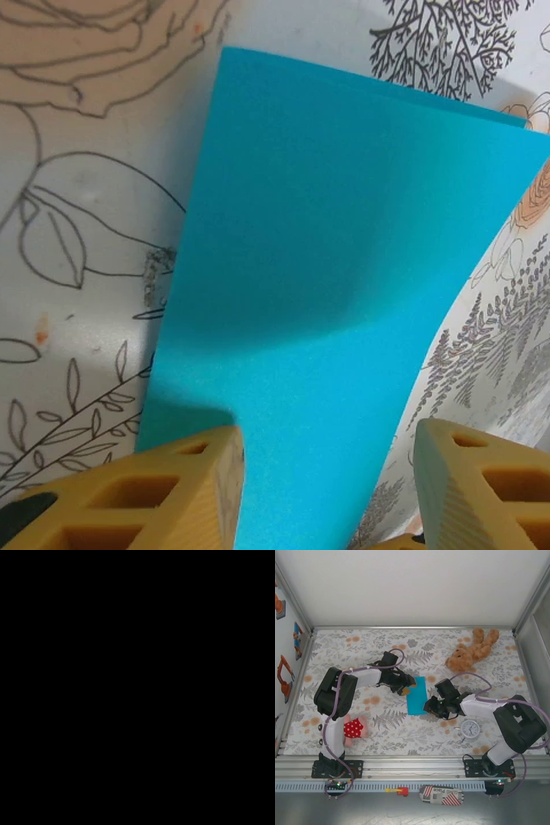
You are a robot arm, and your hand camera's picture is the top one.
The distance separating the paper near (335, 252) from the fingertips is 1.6 inches.
